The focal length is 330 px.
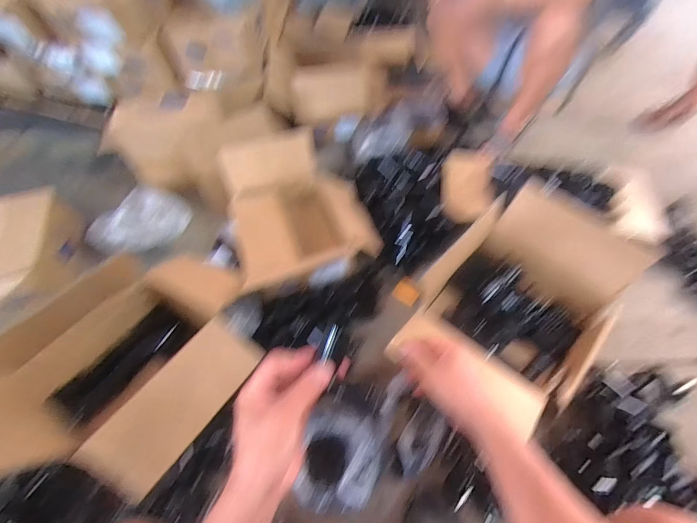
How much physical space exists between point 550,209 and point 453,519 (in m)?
0.696

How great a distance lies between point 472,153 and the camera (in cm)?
121.8

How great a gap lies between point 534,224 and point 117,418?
969 millimetres

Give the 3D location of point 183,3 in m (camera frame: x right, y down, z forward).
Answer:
(-0.585, -0.915, 1.163)

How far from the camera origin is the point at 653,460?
2.038ft

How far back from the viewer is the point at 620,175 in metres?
0.916

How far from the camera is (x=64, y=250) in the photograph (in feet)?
3.247

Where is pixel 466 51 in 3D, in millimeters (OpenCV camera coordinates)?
(483, -860, 1343)

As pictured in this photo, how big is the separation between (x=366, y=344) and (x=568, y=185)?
2.413 feet

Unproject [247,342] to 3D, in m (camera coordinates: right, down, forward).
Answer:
(-0.237, 0.191, 0.772)

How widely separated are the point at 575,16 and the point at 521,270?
2.781 feet

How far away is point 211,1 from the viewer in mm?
1155

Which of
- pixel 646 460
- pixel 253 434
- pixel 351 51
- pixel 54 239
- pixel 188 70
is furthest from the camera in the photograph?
pixel 351 51

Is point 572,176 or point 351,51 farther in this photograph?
point 351,51

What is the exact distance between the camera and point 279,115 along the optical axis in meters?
1.269

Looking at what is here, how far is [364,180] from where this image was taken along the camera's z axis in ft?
3.682

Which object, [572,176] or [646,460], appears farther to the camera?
[572,176]

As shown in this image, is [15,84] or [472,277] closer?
[472,277]

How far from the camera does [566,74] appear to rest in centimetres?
118.7

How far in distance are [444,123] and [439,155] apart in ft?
0.935

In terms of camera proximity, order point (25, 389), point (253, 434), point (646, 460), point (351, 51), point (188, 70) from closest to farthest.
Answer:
point (253, 434), point (646, 460), point (25, 389), point (188, 70), point (351, 51)

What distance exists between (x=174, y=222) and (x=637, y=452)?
4.056 feet

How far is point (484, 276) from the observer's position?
83.5cm
